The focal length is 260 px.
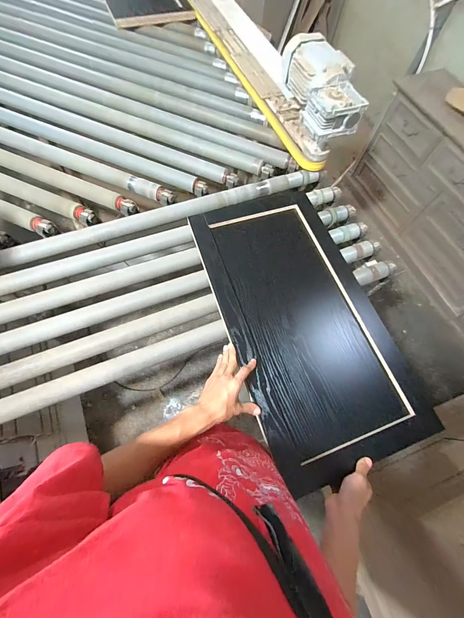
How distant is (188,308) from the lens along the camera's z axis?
2.355ft

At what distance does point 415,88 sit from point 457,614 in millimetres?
2181

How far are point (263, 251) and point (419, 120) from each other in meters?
1.53

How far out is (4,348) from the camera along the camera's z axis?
27.33 inches

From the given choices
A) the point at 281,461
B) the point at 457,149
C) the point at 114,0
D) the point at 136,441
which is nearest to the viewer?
the point at 136,441

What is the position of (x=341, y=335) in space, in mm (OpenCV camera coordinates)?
(291, 70, 689)

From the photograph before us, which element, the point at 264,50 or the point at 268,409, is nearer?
the point at 268,409

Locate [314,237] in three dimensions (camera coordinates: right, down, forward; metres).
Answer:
(0.251, -0.220, 0.784)

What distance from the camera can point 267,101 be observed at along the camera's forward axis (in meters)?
0.97

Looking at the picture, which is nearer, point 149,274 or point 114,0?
point 149,274

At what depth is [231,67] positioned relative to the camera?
43.03 inches

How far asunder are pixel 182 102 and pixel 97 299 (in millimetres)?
921

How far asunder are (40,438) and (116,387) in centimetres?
63.4

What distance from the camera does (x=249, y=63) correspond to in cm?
104.7

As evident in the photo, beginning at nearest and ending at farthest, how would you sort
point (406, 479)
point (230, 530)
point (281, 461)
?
point (230, 530), point (281, 461), point (406, 479)

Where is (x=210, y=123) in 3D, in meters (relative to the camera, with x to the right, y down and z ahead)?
(-0.091, -0.780, 1.072)

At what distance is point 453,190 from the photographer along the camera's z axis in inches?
57.28

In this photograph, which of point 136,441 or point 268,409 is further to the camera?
point 268,409

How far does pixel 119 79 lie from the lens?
3.711ft

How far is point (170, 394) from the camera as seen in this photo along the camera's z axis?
4.981ft

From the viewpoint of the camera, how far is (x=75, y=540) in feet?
0.63

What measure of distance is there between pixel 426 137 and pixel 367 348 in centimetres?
158.3

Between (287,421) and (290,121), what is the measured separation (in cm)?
99.6
